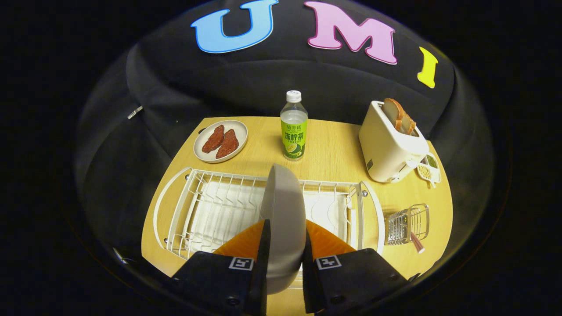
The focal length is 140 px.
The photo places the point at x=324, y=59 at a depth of 34.2 centimeters.
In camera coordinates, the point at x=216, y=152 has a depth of 42.9 centimeters.
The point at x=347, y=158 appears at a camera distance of 41.2 centimeters.
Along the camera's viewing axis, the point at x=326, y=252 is 7.8 centimeters out.
